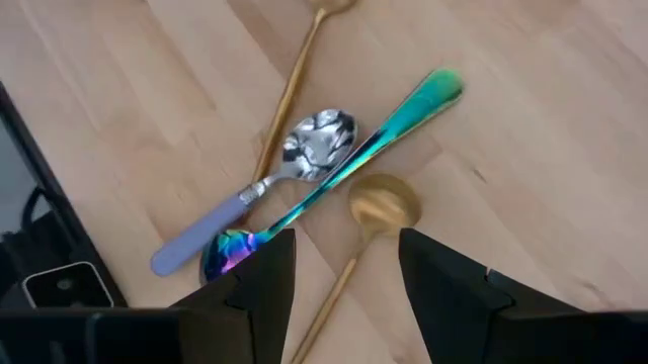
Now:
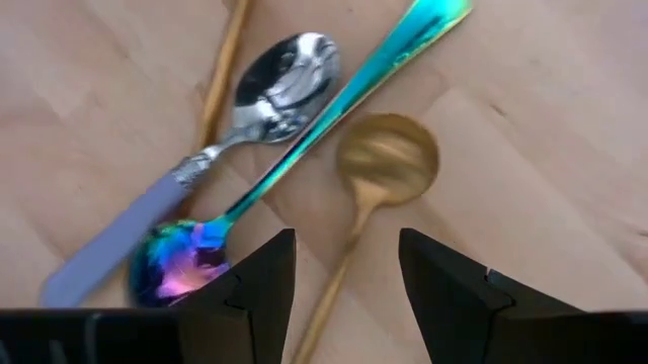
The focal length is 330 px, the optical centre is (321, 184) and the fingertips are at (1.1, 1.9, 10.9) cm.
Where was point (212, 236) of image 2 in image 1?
[260, 241]
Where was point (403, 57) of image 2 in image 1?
[406, 128]
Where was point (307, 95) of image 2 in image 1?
[332, 150]
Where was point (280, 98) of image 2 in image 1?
[314, 151]
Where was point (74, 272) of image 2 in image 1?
[173, 252]
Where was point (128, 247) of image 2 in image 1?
[205, 240]
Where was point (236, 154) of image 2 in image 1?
[282, 185]
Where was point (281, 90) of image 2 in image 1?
[315, 145]
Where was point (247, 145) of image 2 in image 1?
[290, 180]
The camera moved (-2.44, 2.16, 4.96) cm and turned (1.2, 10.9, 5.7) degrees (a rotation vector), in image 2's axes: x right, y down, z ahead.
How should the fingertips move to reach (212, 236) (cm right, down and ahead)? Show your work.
Match in image 1: (260, 241)
Lens distortion: small
Corrected for the turn = (260, 241) rotated by (-1.2, -10.9, -5.7) degrees = (198, 261)
Parallax in y = 261 - 236 = 25 px
Pixels from centre = 261 - 184 = 77 px
Depth = (focal length * move down - pixels from centre * move ahead) / parallax = (330 * 2.16 - 77 * 4.96) / 25 = (712.8 - 381.92) / 25 = 330.88 / 25 = 13.2 cm
Right of the camera = (x - centre x) * depth / focal length = (212 - 321) * 13.2 / 330 = -4.4 cm
Down from the camera = (y - centre y) * depth / focal length = (236 - 184) * 13.2 / 330 = 2.1 cm
From the fingertips = (right, down, depth) - fingertips = (-4.4, 2.1, 13.2) - (1.1, 1.9, 10.9) = (-5.5, 0.2, 2.3) cm
Would closing now pinch that exact spot? no
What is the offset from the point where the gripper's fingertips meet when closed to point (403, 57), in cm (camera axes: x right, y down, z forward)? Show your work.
Match in image 1: (406, 128)
Lens distortion: small
Corrected for the turn = (406, 128) rotated by (-1.2, -10.9, -5.7) degrees = (336, 132)
Parallax in y = 132 - 57 = 75 px
Pixels from centre = 132 - 184 = -52 px
Depth = (focal length * move down - pixels from centre * move ahead) / parallax = (330 * 2.16 - (-52) * 4.96) / 75 = (712.8 - (-257.92)) / 75 = 970.72 / 75 = 12.9 cm
Right of the camera = (x - centre x) * depth / focal length = (403 - 321) * 12.9 / 330 = 3.2 cm
Down from the camera = (y - centre y) * depth / focal length = (57 - 184) * 12.9 / 330 = -5.0 cm
From the fingertips = (right, down, depth) - fingertips = (3.2, -5.0, 12.9) - (1.1, 1.9, 10.9) = (2.1, -6.9, 2.0) cm
Would closing now pinch that exact spot? no
